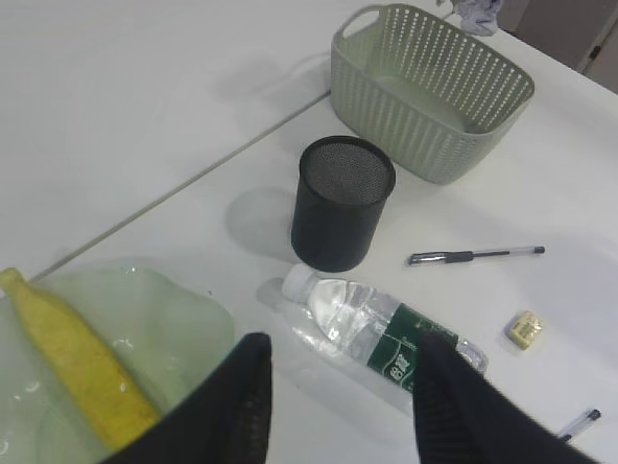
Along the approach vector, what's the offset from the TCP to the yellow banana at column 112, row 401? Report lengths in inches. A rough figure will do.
Something like 8 inches.
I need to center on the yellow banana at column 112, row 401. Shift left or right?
Hmm, left.
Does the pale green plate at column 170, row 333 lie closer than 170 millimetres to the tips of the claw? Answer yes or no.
No.
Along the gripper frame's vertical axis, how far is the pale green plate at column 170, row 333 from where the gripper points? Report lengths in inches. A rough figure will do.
Go 6 inches down.
